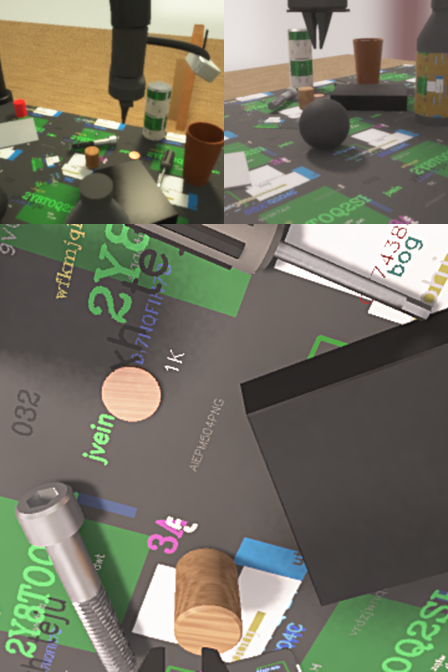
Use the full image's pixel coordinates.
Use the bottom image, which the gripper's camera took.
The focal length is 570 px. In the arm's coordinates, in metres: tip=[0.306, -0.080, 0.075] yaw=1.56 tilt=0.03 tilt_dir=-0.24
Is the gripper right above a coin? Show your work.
Coin: at (131, 393)
Going straight down, the gripper lands at: (185, 458)
Gap right in the image ≈ -0.021 m
Gap up in the image ≈ 0.030 m
Image right, in the arm's axes = (cos(yaw), sin(yaw)) = (cos(1.56), sin(1.56)) = (0.011, 1.000)
Image up, in the arm's axes = (-sin(yaw), cos(yaw)) = (-1.000, 0.011)
Move = gap right × image right + gap up × image up = -0.021 × (0.011, 1.000) + 0.030 × (-1.000, 0.011) = (-0.030, -0.021) m
New position = tip + move = (0.306, -0.080) + (-0.030, -0.021) = (0.276, -0.101) m
Length of the move = √((-0.030)² + (-0.021)²) = 0.037 m
Lined up (within 0.02 m)? 0.037 ≥ 0.02, so no
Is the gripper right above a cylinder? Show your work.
Cylinder: at (207, 602)
Going straight down, the gripper lands at: (185, 458)
Gap right in the image ≈ 0.009 m
Gap up in the image ≈ -0.046 m
Image right, in the arm's axes = (cos(yaw), sin(yaw)) = (cos(1.56), sin(1.56)) = (0.011, 1.000)
Image up, in the arm's axes = (-sin(yaw), cos(yaw)) = (-1.000, 0.011)
Move = gap right × image right + gap up × image up = 0.009 × (0.011, 1.000) + (-0.046) × (-1.000, 0.011) = (0.046, 0.008) m
New position = tip + move = (0.306, -0.080) + (0.046, 0.008) = (0.352, -0.072) m
Length of the move = √(0.046² + 0.008²) = 0.047 m
Lined up (within 0.02 m)? 0.047 ≥ 0.02, so no
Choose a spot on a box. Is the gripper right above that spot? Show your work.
Box: at (424, 441)
Going straight down, the gripper lands at: (185, 458)
Gap right in the image ≈ 0.083 m
Gap up in the image ≈ 0.025 m
Image right, in the arm's axes = (cos(yaw), sin(yaw)) = (cos(1.56), sin(1.56)) = (0.011, 1.000)
Image up, in the arm's axes = (-sin(yaw), cos(yaw)) = (-1.000, 0.011)
Move = gap right × image right + gap up × image up = 0.083 × (0.011, 1.000) + 0.025 × (-1.000, 0.011) = (-0.024, 0.083) m
New position = tip + move = (0.306, -0.080) + (-0.024, 0.083) = (0.282, 0.003) m
Length of the move = √((-0.024)² + 0.083²) = 0.086 m
Lined up (within 0.02 m)? 0.086 ≥ 0.02, so no
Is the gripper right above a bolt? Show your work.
Bolt: at (75, 569)
Going straight down, the gripper lands at: (185, 458)
Gap right in the image ≈ -0.047 m
Gap up in the image ≈ -0.043 m
Image right, in the arm's axes = (cos(yaw), sin(yaw)) = (cos(1.56), sin(1.56)) = (0.011, 1.000)
Image up, in the arm's axes = (-sin(yaw), cos(yaw)) = (-1.000, 0.011)
Move = gap right × image right + gap up × image up = -0.047 × (0.011, 1.000) + (-0.043) × (-1.000, 0.011) = (0.042, -0.047) m
New position = tip + move = (0.306, -0.080) + (0.042, -0.047) = (0.348, -0.127) m
Length of the move = √(0.042² + (-0.047)²) = 0.063 m
Lined up (within 0.02 m)? 0.063 ≥ 0.02, so no
